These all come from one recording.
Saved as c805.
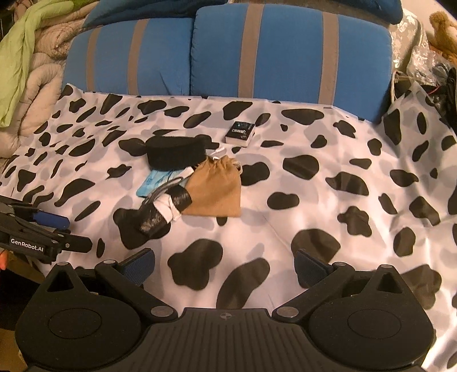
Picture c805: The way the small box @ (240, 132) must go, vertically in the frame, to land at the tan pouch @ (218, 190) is down.
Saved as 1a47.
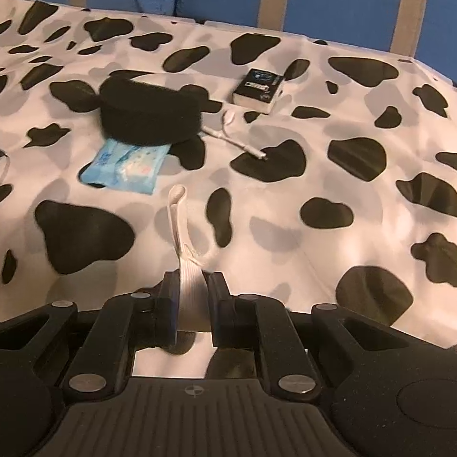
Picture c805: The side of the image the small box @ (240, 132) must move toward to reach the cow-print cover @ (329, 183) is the right.
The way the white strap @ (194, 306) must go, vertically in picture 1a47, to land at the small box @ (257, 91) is up.
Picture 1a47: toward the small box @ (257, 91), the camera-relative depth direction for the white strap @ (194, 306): farther
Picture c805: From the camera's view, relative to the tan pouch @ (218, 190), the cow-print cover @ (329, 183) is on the right.
